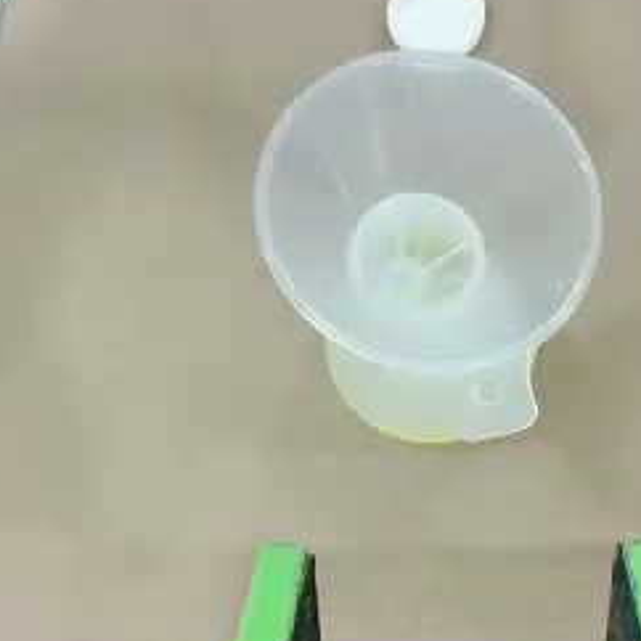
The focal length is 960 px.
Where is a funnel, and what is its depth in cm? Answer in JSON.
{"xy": [430, 210], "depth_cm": 32.0}
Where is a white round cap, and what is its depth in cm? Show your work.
Pixel: (435, 11)
Endpoints: (388, 10), (486, 10)
Size in the image = 486 - 388 = 98 px
True size ~ 5.4 cm
Distance from the camera = focal length * true size / size in the image = 960 * 5.4 / 98 = 52.9 cm
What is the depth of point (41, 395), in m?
0.484
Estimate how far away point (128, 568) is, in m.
0.468
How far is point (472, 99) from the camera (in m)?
0.284
